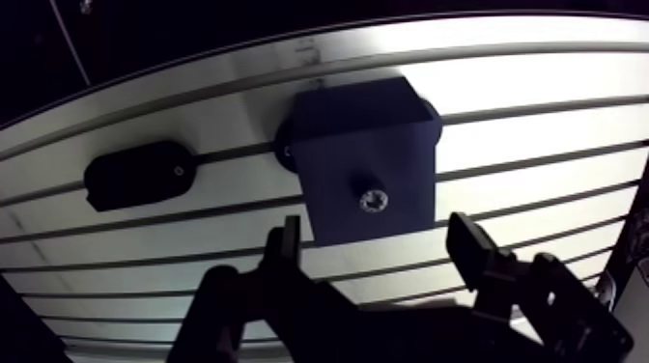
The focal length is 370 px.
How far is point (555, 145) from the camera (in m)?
0.261
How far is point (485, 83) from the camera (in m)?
0.234
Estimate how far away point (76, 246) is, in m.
0.329
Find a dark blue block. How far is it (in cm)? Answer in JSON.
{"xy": [367, 145], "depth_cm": 18.6}
